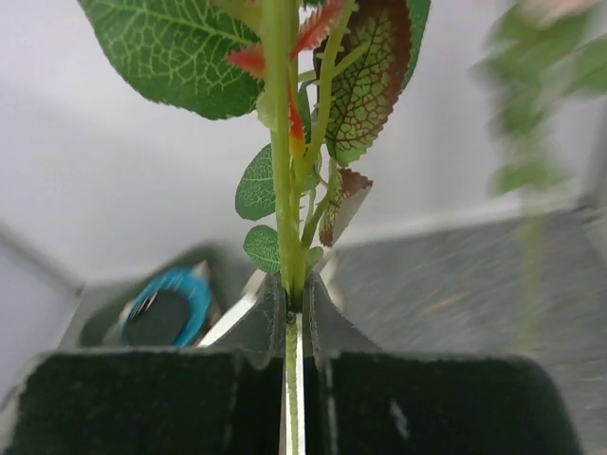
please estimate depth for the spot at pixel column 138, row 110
Approx. 58.8 centimetres.

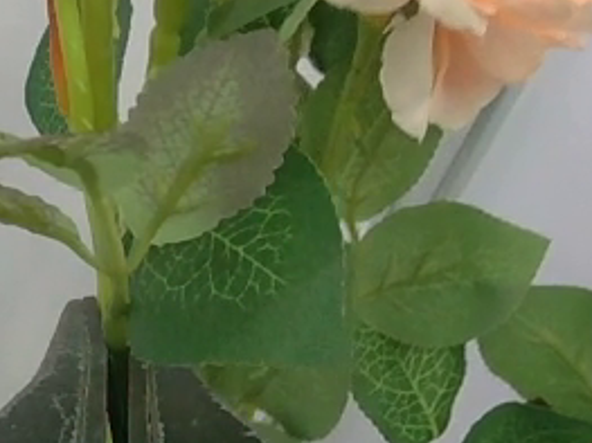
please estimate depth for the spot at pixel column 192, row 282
Approx. 12.0 centimetres.

